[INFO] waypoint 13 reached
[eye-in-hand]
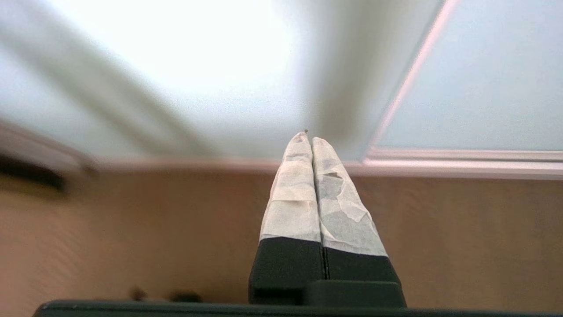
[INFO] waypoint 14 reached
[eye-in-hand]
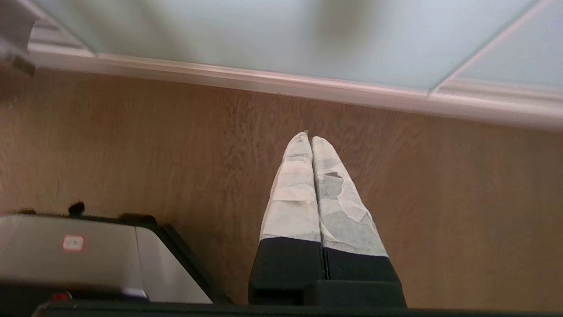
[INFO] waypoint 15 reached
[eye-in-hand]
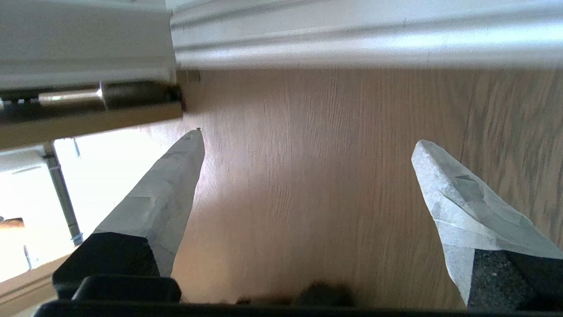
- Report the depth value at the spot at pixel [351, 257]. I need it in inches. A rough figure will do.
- Roughly 19 inches.
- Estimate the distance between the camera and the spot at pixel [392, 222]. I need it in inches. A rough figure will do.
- Roughly 17 inches.
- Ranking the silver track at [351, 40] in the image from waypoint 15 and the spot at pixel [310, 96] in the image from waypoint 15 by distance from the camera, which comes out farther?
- The spot at pixel [310, 96] in the image from waypoint 15.
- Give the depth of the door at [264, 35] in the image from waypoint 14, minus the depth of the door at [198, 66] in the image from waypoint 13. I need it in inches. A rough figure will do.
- 5 inches.
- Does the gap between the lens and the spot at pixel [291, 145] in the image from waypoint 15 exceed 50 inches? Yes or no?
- No.
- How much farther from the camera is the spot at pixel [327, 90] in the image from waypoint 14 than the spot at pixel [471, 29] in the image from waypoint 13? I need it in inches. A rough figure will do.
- 15 inches.
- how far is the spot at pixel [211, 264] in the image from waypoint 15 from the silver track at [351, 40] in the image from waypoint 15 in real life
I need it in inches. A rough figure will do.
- Roughly 32 inches.
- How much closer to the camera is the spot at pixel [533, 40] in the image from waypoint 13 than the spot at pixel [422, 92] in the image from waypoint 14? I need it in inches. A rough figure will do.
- 13 inches.
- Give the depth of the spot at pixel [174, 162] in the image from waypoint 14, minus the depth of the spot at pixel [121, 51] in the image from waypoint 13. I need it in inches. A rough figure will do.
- 13 inches.
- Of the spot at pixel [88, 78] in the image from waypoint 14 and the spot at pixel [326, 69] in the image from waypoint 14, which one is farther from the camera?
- The spot at pixel [88, 78] in the image from waypoint 14.
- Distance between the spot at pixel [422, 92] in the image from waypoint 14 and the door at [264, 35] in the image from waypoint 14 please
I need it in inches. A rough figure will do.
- Roughly 16 inches.
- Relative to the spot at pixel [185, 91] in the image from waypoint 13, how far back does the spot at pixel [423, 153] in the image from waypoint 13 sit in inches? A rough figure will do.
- Roughly 8 inches.
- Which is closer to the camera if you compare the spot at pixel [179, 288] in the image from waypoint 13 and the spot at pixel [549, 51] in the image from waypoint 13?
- The spot at pixel [549, 51] in the image from waypoint 13.
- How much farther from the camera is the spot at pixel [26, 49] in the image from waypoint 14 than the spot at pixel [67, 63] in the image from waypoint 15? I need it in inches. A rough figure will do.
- 10 inches.
